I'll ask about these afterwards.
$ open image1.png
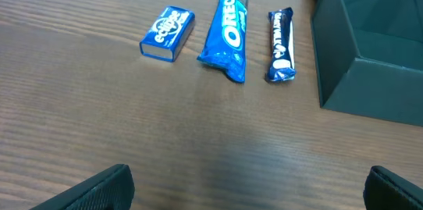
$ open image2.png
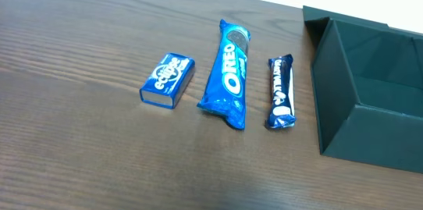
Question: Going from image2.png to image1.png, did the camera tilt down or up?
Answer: Down.

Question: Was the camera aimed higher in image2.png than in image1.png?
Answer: Yes.

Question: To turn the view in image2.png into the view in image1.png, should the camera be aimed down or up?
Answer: Down.

